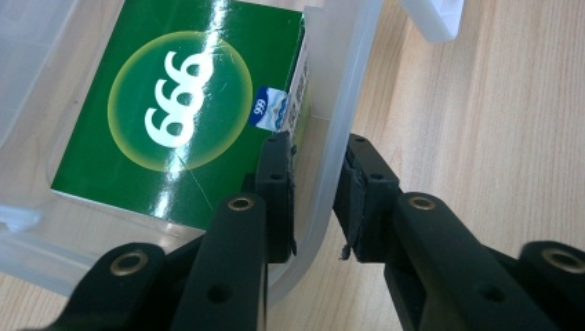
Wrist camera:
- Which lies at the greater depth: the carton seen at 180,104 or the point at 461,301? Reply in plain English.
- Comparing how far the carton seen at 180,104 and the point at 461,301 are from the camera, the farther is the carton seen at 180,104.
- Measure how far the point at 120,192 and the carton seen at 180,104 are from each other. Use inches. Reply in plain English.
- The carton seen at 180,104 lies at a distance from the point at 120,192 of about 1.5 inches.
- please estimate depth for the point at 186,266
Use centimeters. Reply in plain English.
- The z-distance from the camera to the point at 186,266 is 6.7 centimeters.
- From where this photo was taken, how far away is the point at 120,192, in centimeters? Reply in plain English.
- The estimated depth of the point at 120,192 from the camera is 10.3 centimeters.
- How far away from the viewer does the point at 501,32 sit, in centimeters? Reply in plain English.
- The point at 501,32 is at a depth of 18.7 centimeters.
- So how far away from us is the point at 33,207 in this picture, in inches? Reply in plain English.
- In camera coordinates, the point at 33,207 has a depth of 7.4 inches.
